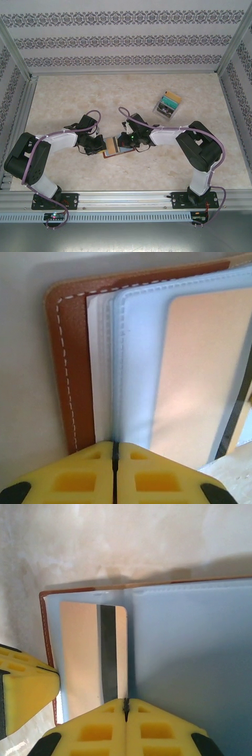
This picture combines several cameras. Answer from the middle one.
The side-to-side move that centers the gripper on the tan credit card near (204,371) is 3.2 cm right.
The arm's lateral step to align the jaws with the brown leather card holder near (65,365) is 1.4 cm left.
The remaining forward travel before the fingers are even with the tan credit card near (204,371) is 1.5 cm.
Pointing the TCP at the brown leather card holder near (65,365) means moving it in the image up.
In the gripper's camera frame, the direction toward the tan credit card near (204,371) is up.
